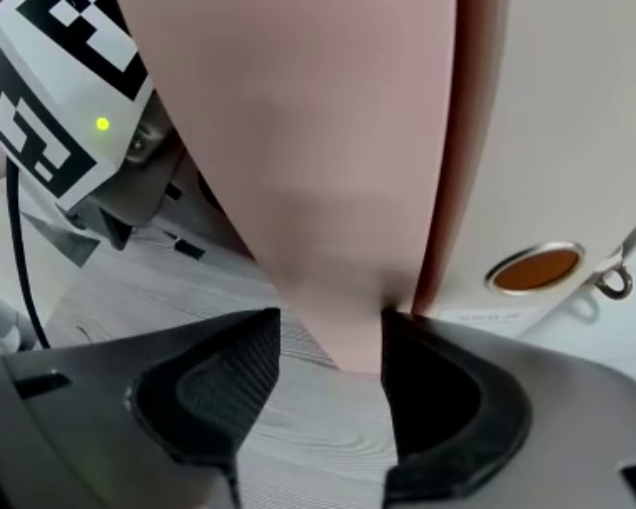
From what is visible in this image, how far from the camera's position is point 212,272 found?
38.8 centimetres

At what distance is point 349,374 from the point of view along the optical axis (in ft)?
0.908

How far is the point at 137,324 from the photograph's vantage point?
0.357m

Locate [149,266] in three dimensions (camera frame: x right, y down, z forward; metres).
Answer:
(-0.301, 0.034, 0.418)

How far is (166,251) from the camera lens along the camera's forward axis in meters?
0.434

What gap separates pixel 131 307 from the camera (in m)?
0.375

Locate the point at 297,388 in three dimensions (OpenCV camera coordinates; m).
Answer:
(-0.023, 0.149, 0.279)

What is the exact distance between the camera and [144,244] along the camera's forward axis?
17.87 inches

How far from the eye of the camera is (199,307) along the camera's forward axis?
1.173 feet

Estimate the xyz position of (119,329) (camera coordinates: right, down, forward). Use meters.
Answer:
(-0.314, 0.136, 0.357)

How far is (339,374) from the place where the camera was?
279mm

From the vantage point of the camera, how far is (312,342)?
30.4 cm
